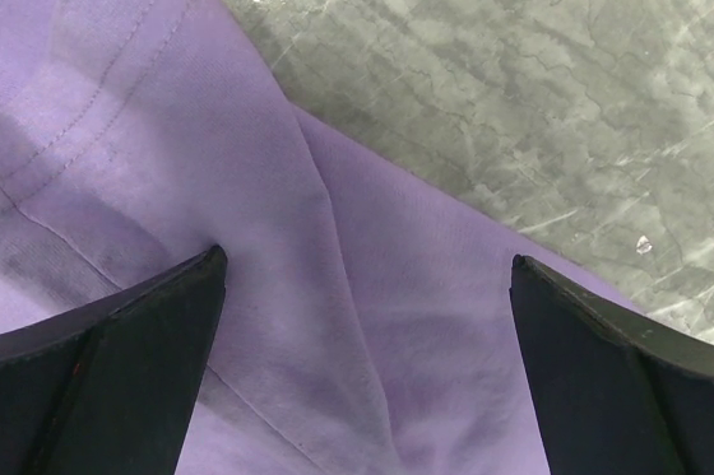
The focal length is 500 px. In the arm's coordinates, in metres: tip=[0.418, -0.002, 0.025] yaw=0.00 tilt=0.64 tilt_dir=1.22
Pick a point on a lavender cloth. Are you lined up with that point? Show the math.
Lavender cloth: pixel (142, 138)
Where the gripper would land if lowered straight down: (355, 243)
Gap right in the picture: about -0.061 m
Gap up in the picture: about 0.037 m
Picture right, in the arm's axes = (cos(yaw), sin(yaw)) = (cos(0.00), sin(0.00)) = (1.000, 0.000)
Picture up, in the arm's axes = (-sin(yaw), cos(yaw)) = (0.000, 1.000)
Move = gap right * picture right + gap up * picture up = -0.061 * (1.000, 0.000) + 0.037 * (0.000, 1.000) = (-0.061, 0.037) m
Goal = tip + move = (0.418, -0.002) + (-0.061, 0.037) = (0.357, 0.035) m
Distance to move = sqrt((-0.061)^2 + 0.037^2) = 0.071 m
Lined up (within 0.02 m)? 0.071 >= 0.02, so no
